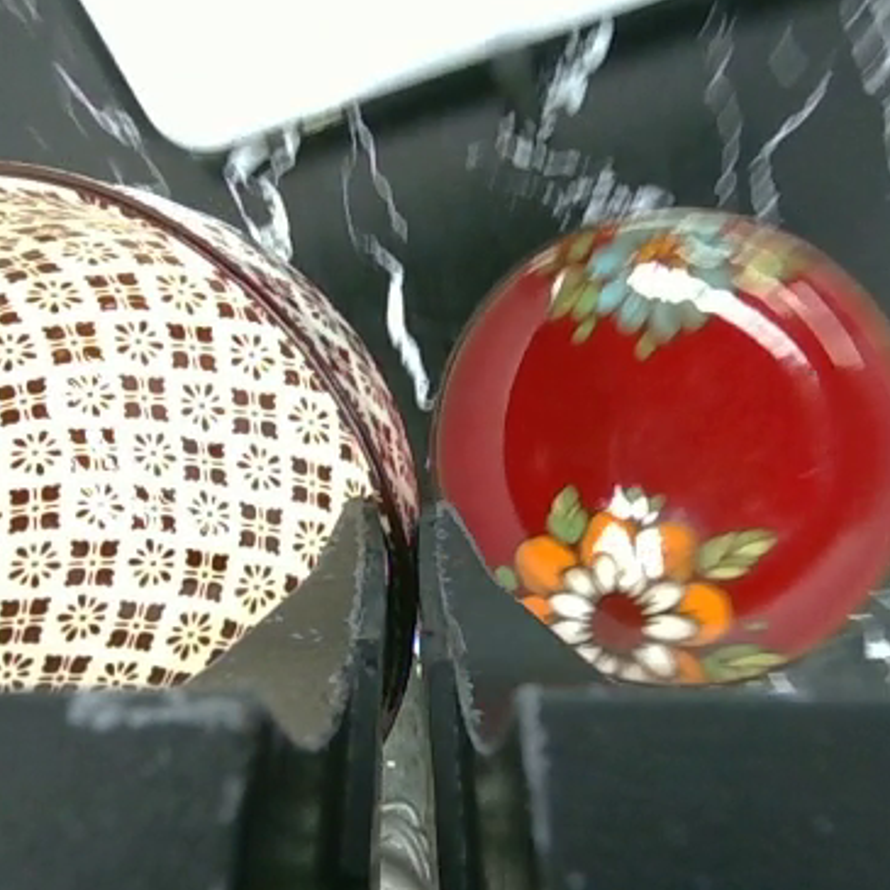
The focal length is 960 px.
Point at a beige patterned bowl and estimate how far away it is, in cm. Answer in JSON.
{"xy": [69, 432], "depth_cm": 18.1}
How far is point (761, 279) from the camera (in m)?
0.323
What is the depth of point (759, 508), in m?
0.325
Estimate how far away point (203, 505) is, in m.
0.185
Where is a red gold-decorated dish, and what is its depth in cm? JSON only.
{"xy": [681, 415], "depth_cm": 33.0}
